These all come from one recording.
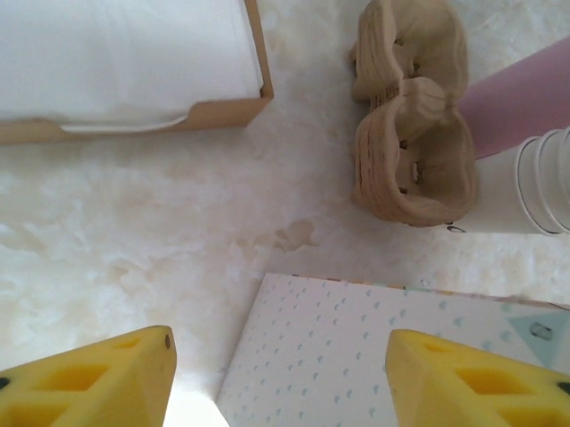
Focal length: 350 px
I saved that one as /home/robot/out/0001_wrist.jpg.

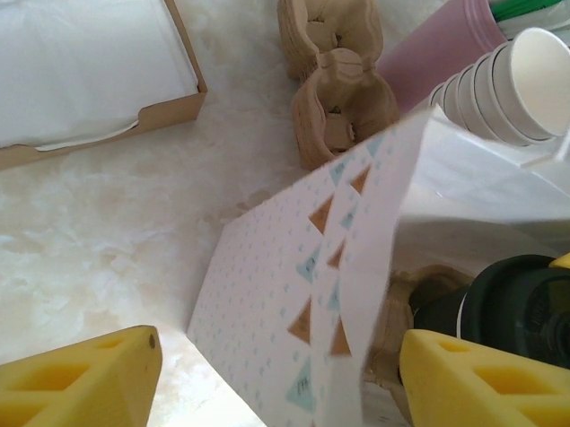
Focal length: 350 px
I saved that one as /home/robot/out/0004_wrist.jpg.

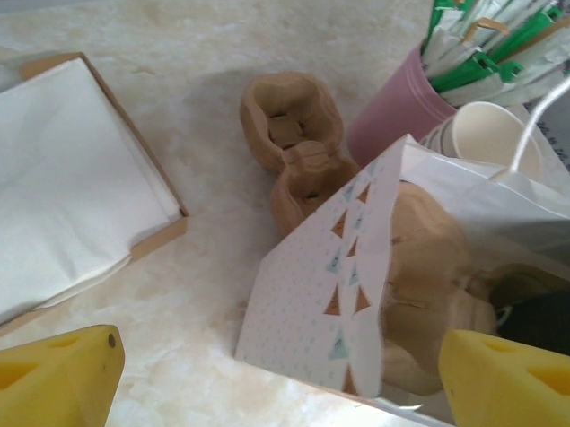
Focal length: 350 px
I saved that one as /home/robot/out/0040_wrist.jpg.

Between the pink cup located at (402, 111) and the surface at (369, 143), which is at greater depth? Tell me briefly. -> Farther: the surface at (369, 143)
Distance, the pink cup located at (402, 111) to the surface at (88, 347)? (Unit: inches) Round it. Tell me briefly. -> About 15 inches.
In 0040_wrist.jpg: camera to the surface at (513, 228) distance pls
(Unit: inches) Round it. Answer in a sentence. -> I'd say 8 inches.
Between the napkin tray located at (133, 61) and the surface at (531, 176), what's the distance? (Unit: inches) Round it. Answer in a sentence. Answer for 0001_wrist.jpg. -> I get 12 inches.
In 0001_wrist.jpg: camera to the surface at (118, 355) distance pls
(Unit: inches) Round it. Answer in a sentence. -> I'd say 3 inches.
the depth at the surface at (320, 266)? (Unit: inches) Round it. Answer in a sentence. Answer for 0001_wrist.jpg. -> The depth is 13 inches.
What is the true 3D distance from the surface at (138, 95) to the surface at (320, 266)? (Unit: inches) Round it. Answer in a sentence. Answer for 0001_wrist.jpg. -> They're about 8 inches apart.
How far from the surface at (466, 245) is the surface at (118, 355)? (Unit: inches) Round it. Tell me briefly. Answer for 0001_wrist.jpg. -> Estimated: 16 inches.
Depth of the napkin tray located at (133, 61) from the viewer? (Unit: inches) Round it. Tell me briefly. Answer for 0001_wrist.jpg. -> About 9 inches from the camera.
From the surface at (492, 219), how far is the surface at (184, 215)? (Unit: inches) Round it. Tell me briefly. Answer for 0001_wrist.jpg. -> Somewhere around 11 inches.
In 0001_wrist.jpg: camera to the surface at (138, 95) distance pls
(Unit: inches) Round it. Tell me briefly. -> 9 inches.
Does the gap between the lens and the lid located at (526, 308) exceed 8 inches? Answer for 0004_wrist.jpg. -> no
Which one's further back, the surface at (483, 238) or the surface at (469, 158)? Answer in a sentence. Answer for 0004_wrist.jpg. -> That would be the surface at (483, 238).
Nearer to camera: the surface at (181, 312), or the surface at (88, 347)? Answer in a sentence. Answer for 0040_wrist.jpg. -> The surface at (88, 347) is closest.
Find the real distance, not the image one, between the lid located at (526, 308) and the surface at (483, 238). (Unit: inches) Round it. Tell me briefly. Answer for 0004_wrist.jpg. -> Approximately 2 inches.
